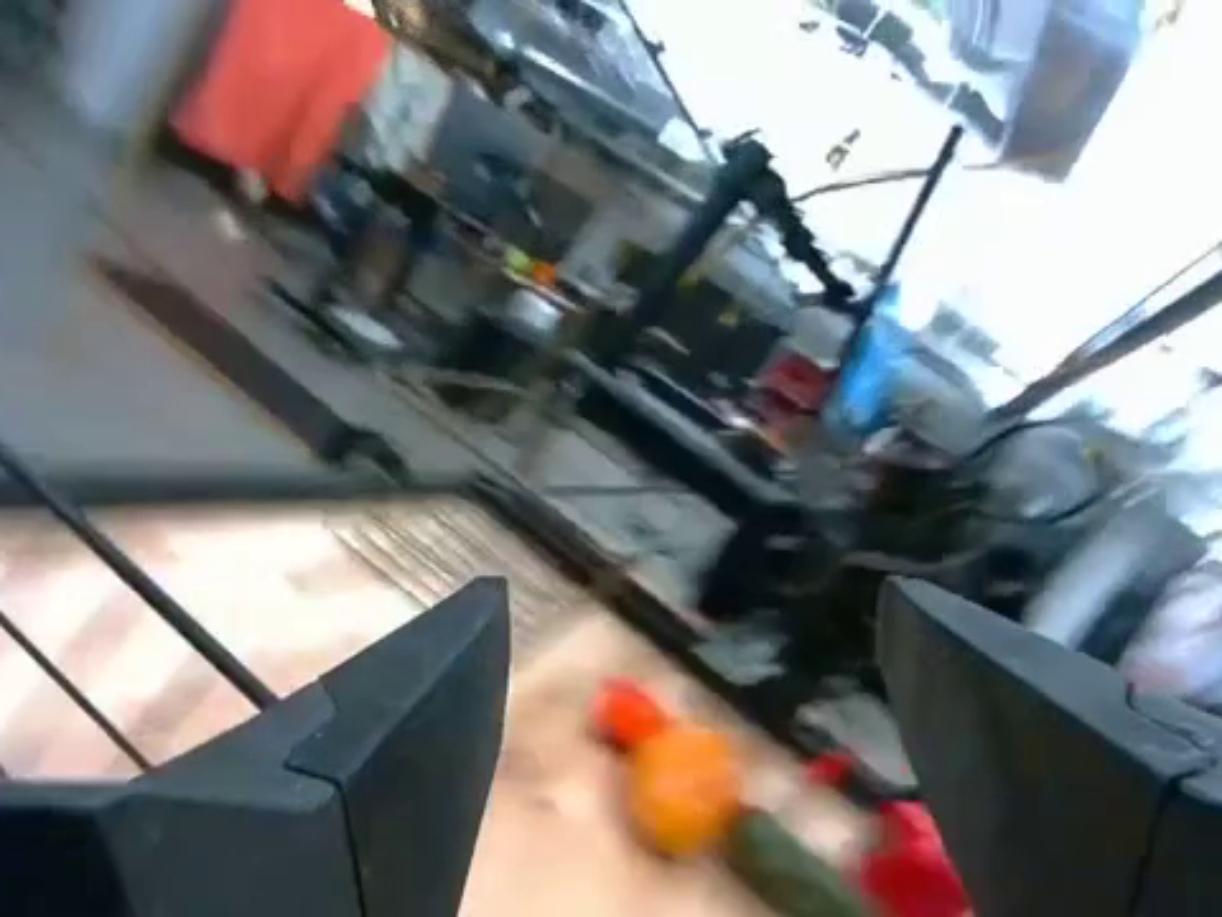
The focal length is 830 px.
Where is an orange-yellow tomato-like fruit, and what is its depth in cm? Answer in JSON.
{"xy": [686, 762], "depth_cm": 48.3}
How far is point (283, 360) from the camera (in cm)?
358.4
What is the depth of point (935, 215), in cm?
104.5
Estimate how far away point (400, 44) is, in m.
4.777
